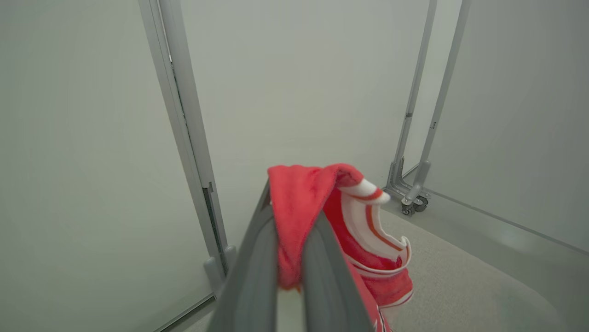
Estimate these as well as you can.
closer to camera (the spot at pixel <495, 193> vs the spot at pixel <76, 54>): the spot at pixel <76, 54>
the spot at pixel <124, 295> vs the spot at pixel <74, 27> farther: the spot at pixel <124, 295>
the spot at pixel <193, 128> z-depth: 50.9cm
